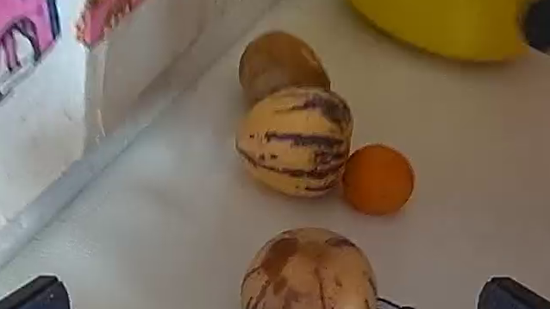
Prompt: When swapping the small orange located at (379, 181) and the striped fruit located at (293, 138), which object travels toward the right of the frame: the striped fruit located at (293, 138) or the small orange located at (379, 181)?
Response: the striped fruit

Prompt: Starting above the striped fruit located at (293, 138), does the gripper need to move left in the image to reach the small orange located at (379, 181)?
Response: no

